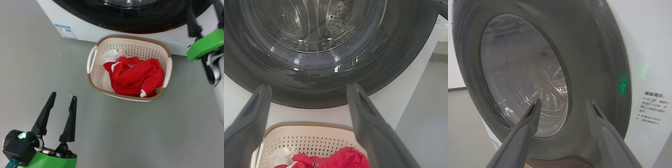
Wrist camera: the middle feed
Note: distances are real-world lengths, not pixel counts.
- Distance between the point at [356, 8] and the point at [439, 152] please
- about 64.6 centimetres
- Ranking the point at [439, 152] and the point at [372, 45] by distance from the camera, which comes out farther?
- the point at [439, 152]
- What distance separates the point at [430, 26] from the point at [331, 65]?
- about 22.5 centimetres
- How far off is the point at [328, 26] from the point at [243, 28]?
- about 19.5 centimetres
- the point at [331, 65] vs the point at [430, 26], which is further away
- the point at [331, 65]
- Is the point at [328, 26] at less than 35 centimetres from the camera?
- no
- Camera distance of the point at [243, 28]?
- about 39.2 centimetres
